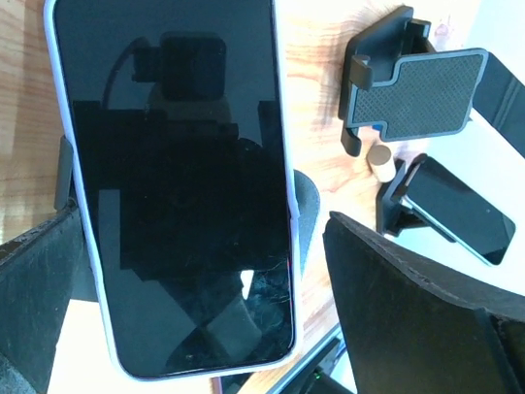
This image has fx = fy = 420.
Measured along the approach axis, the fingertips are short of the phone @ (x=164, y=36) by 3 cm.
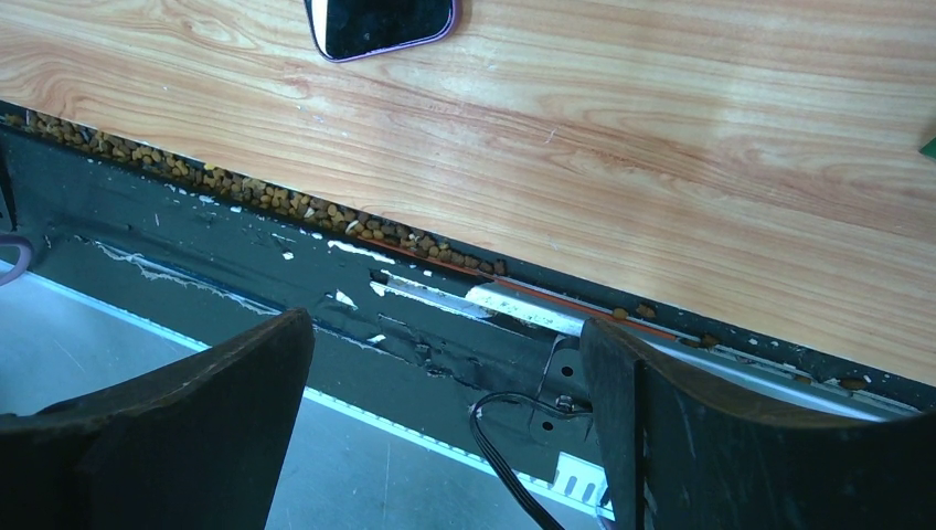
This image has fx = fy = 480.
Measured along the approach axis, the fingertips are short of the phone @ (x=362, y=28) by 13 cm.
